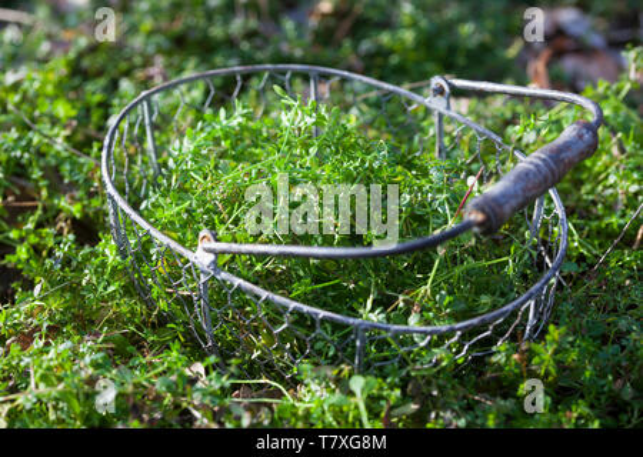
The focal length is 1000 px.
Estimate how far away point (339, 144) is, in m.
0.717
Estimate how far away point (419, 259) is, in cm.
69.1
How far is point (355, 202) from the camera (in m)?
0.671
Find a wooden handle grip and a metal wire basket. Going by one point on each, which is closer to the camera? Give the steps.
Wooden handle grip: at (533, 177), depth ≈ 57.1 cm
Metal wire basket: at (307, 326), depth ≈ 66.0 cm
Depths: 57.1 < 66.0
Answer: wooden handle grip
